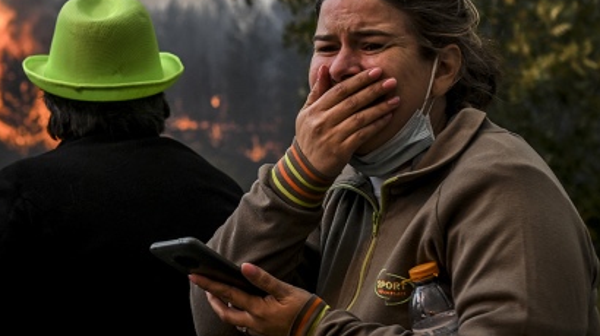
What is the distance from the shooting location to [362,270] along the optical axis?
169 cm

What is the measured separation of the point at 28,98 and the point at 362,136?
601 inches

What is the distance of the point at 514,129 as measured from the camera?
6.81 m

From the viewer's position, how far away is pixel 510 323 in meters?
1.41

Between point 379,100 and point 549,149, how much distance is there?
209 inches

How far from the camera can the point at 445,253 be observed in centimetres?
155

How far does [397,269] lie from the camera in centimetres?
158

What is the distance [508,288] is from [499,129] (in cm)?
34

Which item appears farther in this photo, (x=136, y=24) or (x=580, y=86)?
(x=580, y=86)

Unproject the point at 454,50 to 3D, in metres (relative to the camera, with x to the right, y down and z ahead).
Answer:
(0.24, -0.18, 1.75)

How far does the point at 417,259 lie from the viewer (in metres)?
1.58

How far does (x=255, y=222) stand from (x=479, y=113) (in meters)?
0.37

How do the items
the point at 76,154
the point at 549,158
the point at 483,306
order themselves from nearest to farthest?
the point at 483,306 → the point at 76,154 → the point at 549,158

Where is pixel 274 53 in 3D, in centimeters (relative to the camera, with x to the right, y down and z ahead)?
(-57, -254, 2482)

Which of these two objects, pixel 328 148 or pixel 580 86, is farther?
pixel 580 86

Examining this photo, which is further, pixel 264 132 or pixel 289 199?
pixel 264 132

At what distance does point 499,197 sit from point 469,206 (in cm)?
5

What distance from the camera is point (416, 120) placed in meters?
1.69

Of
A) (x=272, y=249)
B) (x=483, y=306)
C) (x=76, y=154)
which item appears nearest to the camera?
(x=483, y=306)

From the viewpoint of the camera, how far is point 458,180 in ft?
5.00

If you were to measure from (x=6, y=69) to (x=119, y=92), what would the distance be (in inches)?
592

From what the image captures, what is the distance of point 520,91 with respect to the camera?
6393 mm

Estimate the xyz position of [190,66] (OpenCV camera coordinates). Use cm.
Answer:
(-209, -195, 2153)
